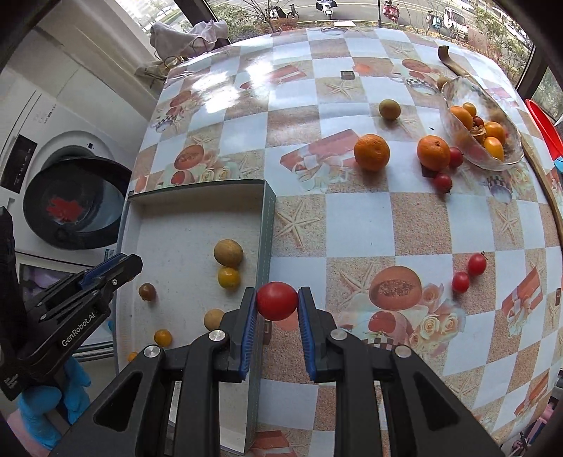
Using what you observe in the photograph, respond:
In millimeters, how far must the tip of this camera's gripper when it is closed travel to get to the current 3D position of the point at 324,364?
68

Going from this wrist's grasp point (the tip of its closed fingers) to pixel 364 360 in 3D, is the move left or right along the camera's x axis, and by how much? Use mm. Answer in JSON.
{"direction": "right", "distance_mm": 27}

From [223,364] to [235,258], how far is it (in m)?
0.14

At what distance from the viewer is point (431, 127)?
0.613 feet

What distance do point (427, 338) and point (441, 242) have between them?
94 mm

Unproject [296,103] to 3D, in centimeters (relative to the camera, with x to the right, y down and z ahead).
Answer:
(2.6, -17.8, 24.2)

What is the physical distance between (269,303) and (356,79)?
1.009 ft

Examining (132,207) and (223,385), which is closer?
(223,385)

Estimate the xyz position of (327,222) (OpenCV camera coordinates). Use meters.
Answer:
(0.049, -0.017, 0.203)

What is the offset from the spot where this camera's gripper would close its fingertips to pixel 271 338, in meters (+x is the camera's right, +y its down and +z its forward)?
(-0.006, 0.059, 0.066)

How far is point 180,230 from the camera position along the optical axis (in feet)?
0.81

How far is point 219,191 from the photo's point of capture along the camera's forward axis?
221mm

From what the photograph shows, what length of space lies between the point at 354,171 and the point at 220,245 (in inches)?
6.06

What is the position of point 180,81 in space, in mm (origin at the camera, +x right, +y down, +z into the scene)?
(-205, -340, 338)

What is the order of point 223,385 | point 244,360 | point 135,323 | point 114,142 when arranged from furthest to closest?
point 114,142
point 135,323
point 223,385
point 244,360

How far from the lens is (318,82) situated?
24.1 cm

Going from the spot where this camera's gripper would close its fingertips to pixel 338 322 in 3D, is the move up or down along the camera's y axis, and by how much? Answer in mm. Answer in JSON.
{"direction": "down", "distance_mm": 39}

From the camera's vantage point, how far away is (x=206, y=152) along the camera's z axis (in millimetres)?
265

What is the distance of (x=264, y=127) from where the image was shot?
24.7 cm

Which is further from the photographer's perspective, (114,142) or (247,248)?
(114,142)

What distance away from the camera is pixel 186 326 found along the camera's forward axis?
0.22 m

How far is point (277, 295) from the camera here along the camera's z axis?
0.11 meters

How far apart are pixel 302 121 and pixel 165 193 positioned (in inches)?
7.40

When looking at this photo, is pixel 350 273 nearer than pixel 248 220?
Yes

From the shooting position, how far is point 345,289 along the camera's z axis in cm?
18.6

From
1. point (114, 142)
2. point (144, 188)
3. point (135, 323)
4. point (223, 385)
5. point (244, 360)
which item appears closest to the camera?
point (244, 360)

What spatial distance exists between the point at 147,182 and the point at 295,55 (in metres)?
0.33
